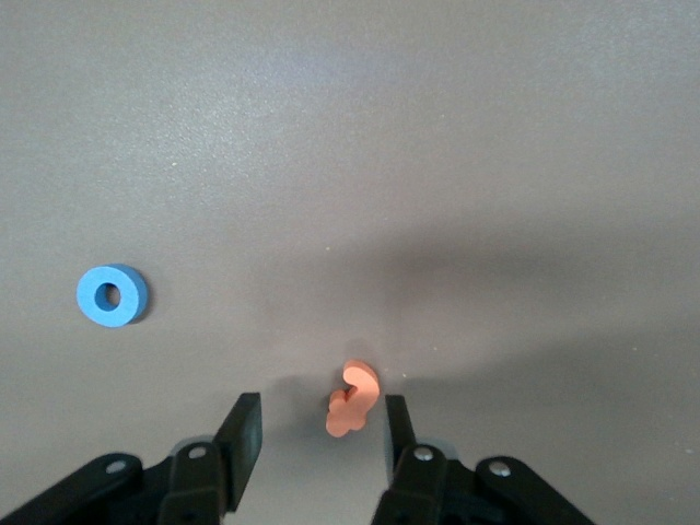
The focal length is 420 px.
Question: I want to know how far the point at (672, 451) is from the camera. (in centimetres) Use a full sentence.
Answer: In this image, the depth of the point at (672, 451) is roughly 17.5 cm.

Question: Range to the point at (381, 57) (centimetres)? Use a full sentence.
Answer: From the viewpoint of this photo, the point at (381, 57) is 15.7 cm away.

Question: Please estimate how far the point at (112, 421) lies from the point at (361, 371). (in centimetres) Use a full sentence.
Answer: The point at (112, 421) and the point at (361, 371) are 11.3 cm apart.

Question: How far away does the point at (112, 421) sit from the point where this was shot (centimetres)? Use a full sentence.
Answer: Looking through the camera, the point at (112, 421) is about 18.3 cm away.

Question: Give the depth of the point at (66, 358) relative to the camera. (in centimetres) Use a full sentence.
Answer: From the lens, the point at (66, 358) is about 18.0 cm away.

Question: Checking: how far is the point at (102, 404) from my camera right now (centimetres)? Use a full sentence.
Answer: The point at (102, 404) appears at a camera distance of 18.2 cm.

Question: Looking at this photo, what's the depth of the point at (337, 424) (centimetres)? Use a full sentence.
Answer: The point at (337, 424) has a depth from the camera of 16.8 cm.

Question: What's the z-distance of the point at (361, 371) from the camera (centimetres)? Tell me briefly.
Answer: The camera depth at the point at (361, 371) is 16.5 cm.

